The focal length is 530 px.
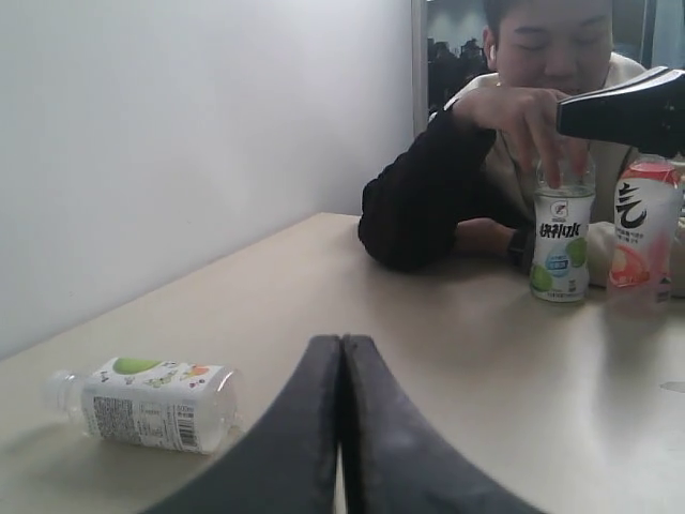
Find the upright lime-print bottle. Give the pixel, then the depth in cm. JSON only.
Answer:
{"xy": [562, 241], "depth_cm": 63.1}

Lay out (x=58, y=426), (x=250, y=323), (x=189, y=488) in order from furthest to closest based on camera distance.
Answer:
(x=250, y=323) → (x=58, y=426) → (x=189, y=488)

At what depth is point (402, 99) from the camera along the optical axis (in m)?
1.47

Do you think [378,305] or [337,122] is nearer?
[378,305]

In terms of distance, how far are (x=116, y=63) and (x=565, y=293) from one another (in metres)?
0.65

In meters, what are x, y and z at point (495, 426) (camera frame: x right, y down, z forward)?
(0.134, 0.167, 0.458)

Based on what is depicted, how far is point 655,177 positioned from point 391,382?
613 millimetres

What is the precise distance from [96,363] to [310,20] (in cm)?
75.4

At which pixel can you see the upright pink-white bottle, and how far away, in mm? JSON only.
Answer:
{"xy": [639, 237], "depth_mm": 616}

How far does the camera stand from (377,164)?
54.80 inches

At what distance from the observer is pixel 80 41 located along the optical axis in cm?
65.1

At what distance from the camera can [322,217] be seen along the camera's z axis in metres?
1.13

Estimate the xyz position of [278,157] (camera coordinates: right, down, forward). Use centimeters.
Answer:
(-12.0, -14.7, 102.5)

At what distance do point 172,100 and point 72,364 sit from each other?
0.40 metres

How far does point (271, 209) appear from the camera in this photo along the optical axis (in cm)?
102.9

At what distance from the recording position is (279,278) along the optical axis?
2.666 ft

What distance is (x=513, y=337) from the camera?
59.9 centimetres

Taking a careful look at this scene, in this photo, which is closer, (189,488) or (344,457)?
(189,488)

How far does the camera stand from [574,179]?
603 mm
